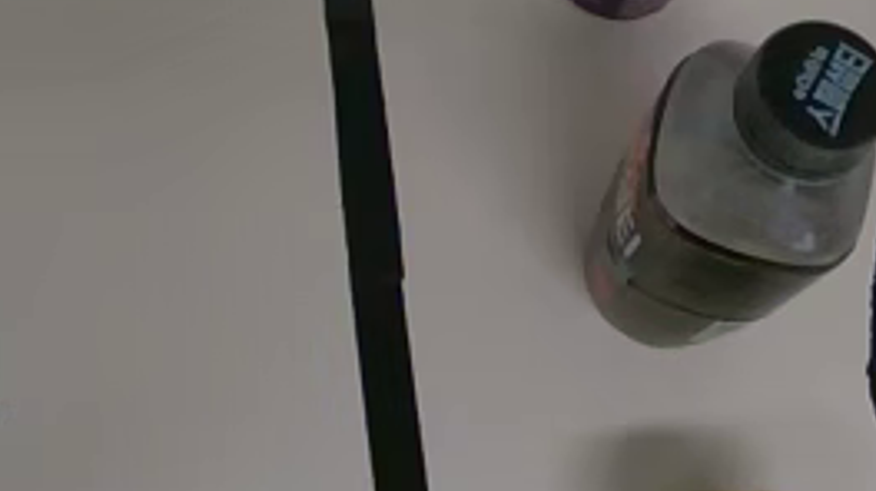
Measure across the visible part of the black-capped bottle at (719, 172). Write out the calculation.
Physical span ≈ 7.1 cm
Edge pixels: (638, 132), (857, 242)
Span in pixels = √((857 − 638)² + (242 − 132)²) = 245 px
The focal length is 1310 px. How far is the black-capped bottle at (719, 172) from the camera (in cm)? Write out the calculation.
Depth = focal length × physical span ÷ span in pixels = 1310 × 7.1 ÷ 245 = 38.0 cm
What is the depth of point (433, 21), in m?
0.517
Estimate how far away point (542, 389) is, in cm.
46.9
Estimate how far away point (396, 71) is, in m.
0.506
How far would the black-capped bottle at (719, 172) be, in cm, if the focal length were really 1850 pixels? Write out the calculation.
Depth = focal length × physical span ÷ span in pixels = 1850 × 7.1 ÷ 245 = 53.6 cm
